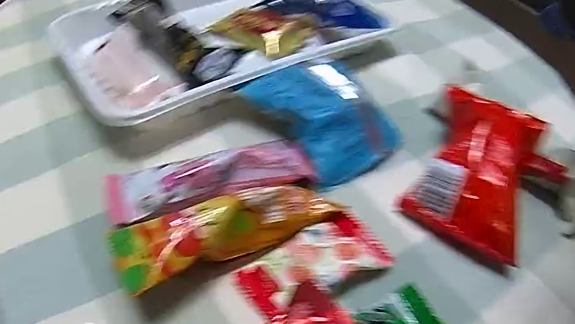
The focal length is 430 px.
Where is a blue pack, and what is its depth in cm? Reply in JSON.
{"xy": [333, 115], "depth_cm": 26.5}
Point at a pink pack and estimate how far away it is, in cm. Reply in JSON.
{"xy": [212, 174], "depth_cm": 24.3}
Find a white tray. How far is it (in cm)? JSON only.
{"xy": [112, 108], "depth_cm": 25.3}
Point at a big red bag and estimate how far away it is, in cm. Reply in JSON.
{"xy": [478, 170], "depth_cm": 23.6}
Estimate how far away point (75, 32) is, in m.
0.35
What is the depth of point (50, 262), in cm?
21.2
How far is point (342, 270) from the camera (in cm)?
21.4
